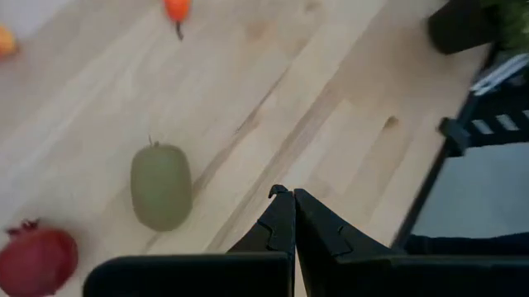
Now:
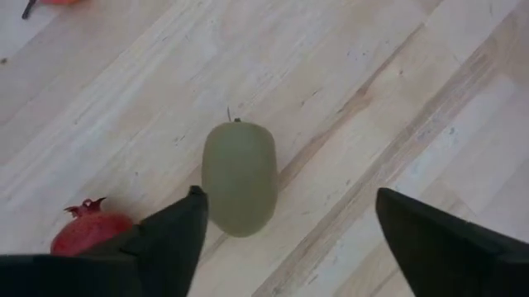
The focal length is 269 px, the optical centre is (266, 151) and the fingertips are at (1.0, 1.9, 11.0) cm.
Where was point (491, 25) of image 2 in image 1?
[334, 67]
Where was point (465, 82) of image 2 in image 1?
[323, 105]
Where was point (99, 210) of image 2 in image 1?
[37, 228]
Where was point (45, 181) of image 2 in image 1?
out of view
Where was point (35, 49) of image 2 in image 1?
out of view
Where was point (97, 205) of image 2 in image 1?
[35, 223]
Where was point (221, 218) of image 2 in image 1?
[150, 220]
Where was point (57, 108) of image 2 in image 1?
out of view
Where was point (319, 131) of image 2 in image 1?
[222, 148]
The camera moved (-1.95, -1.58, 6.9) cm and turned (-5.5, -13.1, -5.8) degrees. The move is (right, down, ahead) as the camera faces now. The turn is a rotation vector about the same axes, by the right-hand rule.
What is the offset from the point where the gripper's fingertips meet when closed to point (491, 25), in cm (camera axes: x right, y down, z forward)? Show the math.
Same point in image 1: (334, 67)
Lens distortion: small
Without the rotation = (334, 67) rotated by (5.5, 13.1, 5.8) degrees = (420, 40)
Parallax in x = 420 − 491 = -71 px
Pixels from centre = 420 − 266 = 154 px
Depth = (focal length × move right − pixels from centre × move ahead) / parallax = (269 × (-1.95) − 154 × 6.9) / (-71) = (-524.55 − 1062.6) / (-71) = -1587.15 / (-71) = 22.4 cm
Right of the camera ≈ 19.0 cm
Down from the camera ≈ -10.6 cm
Offset = (right, down, depth) − fingertips = (19.0, -10.6, 22.4) − (1.0, 1.9, 11.0) = (18.0, -12.5, 11.4) cm
Between the fingers? no
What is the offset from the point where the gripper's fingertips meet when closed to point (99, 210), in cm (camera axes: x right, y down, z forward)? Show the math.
Same point in image 1: (37, 228)
Lens distortion: small
Without the rotation = (37, 228) rotated by (5.5, 13.1, 5.8) degrees = (126, 175)
Parallax in y = 175 − 210 = -35 px
Pixels from centre = 175 − 151 = 24 px
Depth = (focal length × move down − pixels from centre × move ahead) / parallax = (269 × (-1.58) − 24 × 6.9) / (-35) = (-425.02 − 165.6) / (-35) = -590.62 / (-35) = 16.9 cm
Right of the camera = (x − centre x) × depth / focal length = (99 − 266) × 16.9 / 269 = -10.5 cm
Down from the camera = (y − centre y) × depth / focal length = (210 − 151) × 16.9 / 269 = 3.7 cm
Offset = (right, down, depth) − fingertips = (-10.5, 3.7, 16.9) − (1.0, 1.9, 11.0) = (-11.5, 1.8, 5.9) cm
Between the fingers? no
